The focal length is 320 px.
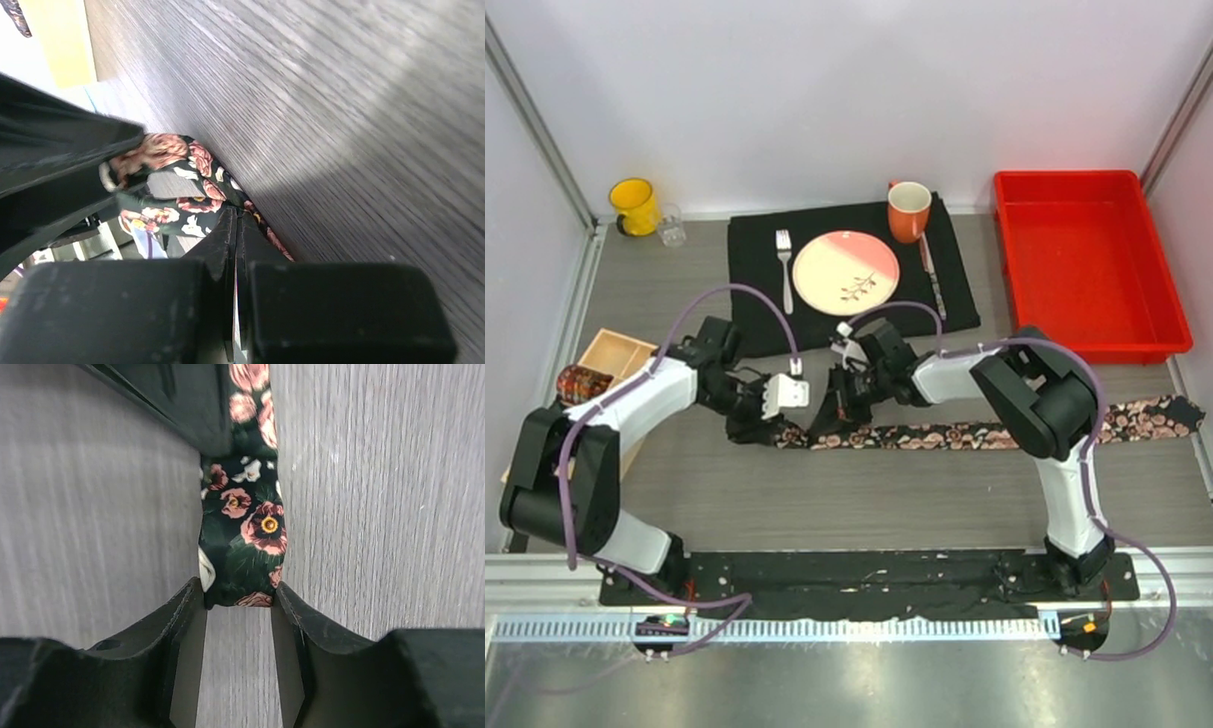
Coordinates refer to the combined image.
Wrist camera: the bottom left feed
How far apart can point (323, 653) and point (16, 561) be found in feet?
0.60

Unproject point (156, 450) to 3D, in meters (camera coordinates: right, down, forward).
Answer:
(-0.045, -0.050, 0.166)

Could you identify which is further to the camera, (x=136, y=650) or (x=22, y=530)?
(x=22, y=530)

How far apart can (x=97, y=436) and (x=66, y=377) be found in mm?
31

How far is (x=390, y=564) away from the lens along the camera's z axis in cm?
18.1

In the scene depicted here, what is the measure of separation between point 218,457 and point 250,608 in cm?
8.9

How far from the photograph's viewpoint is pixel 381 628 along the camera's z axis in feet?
0.62

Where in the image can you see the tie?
(248, 528)

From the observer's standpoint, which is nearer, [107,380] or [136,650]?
[136,650]

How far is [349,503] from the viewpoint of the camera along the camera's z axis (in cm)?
17.3

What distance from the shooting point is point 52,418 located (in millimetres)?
162

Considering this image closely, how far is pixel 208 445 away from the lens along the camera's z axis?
142mm

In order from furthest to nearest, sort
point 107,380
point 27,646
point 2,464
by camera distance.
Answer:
1. point 2,464
2. point 107,380
3. point 27,646

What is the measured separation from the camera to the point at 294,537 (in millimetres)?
177

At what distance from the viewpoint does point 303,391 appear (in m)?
0.16

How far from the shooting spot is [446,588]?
0.606 ft

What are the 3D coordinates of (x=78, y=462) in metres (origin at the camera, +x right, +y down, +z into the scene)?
(-0.087, -0.045, 0.167)

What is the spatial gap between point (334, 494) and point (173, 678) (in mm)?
133
